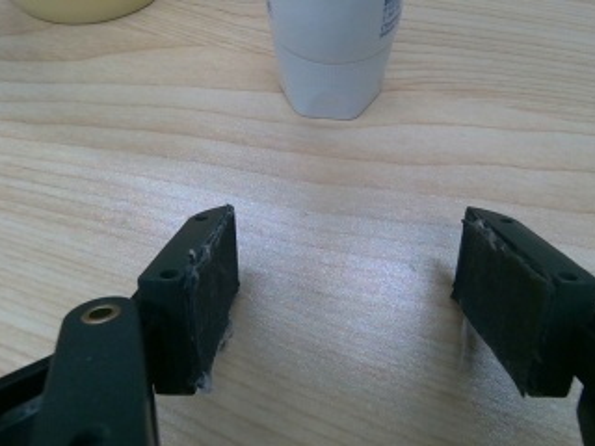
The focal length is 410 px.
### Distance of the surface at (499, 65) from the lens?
15 centimeters

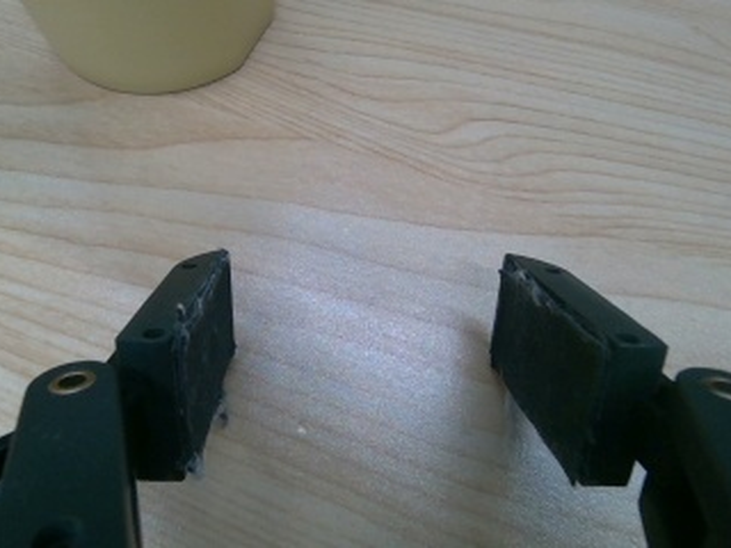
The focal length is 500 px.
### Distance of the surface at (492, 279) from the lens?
12 centimeters

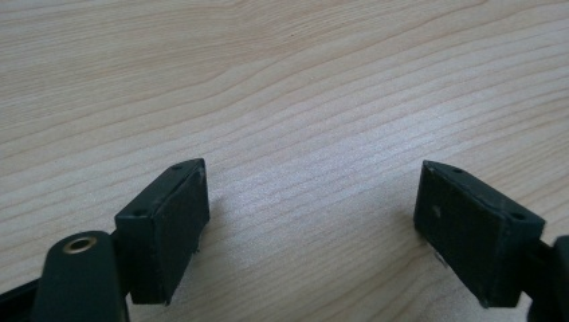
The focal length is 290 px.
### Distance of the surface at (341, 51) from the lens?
15 centimeters

